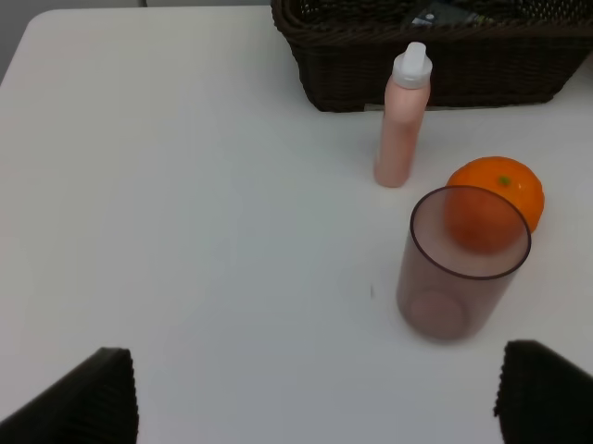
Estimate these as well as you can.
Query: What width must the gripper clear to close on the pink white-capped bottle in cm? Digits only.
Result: 3.0
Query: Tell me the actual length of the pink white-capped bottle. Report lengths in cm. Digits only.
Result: 12.5
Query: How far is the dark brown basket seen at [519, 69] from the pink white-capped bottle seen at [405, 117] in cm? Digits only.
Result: 14.4
